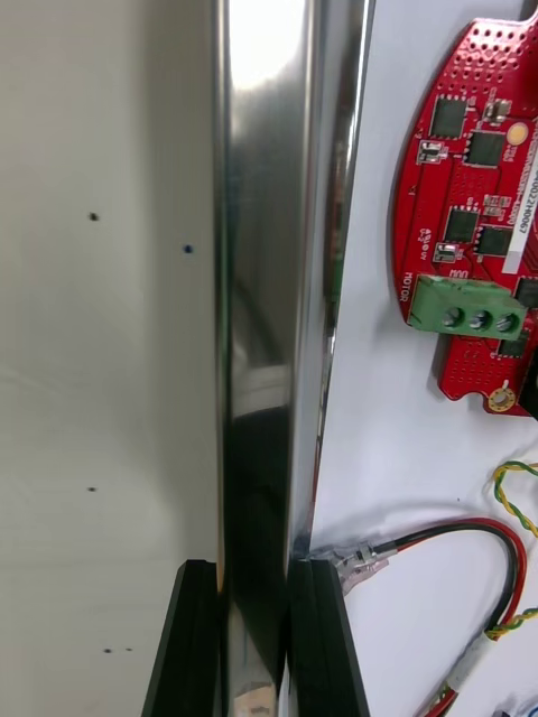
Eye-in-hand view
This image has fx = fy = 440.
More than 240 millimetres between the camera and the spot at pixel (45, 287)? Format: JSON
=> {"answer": false}
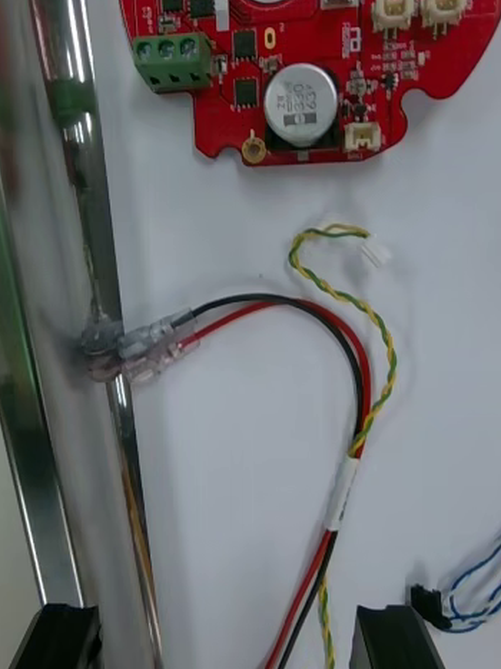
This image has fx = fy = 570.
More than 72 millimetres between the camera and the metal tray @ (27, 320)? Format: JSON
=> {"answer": true}
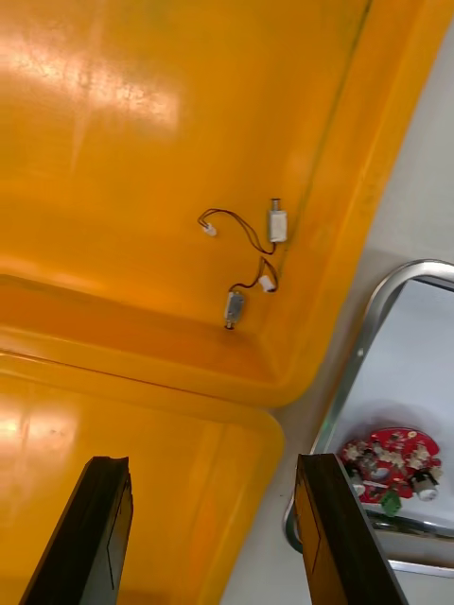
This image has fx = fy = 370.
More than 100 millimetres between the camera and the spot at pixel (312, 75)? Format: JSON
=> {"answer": true}
